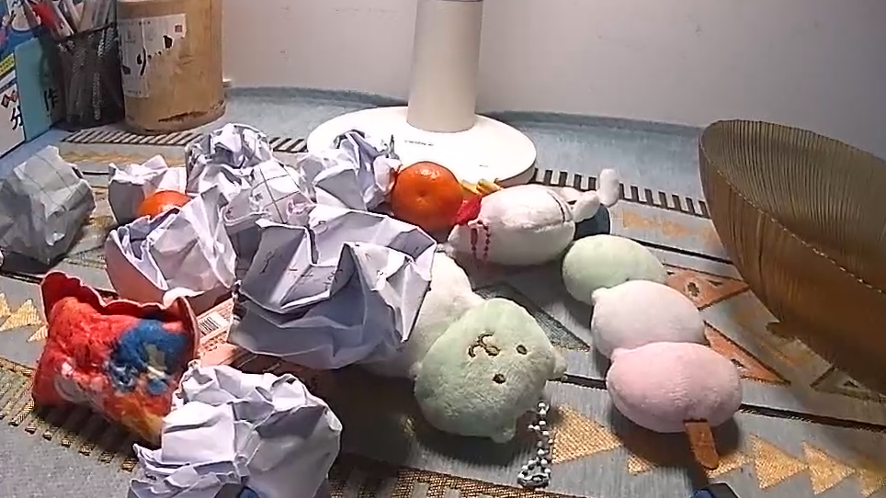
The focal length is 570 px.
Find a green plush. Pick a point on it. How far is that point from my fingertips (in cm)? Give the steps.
Where the fingertips would meet: at (475, 489), depth ≈ 12.9 cm
Green plush: at (488, 368), depth ≈ 18.6 cm
Forward = object depth - fingertip depth = 18.6 - 12.9 = 5.7 cm
Right of the fingertips ≈ 0.5 cm
Down from the fingertips ≈ -2.5 cm
Total distance = sqrt(forward^2 + right^2 + down^2) = sqrt(5.7^2 + 0.5^2 + (-2.5)^2) = 6.2 cm
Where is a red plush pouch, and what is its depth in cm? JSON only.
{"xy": [116, 359], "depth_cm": 16.8}
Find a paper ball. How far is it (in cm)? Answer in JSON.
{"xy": [244, 447], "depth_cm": 13.0}
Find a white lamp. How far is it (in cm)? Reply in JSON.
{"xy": [456, 51], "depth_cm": 35.8}
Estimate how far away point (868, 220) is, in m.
0.31
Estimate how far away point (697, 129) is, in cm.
43.2
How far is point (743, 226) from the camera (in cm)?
22.8
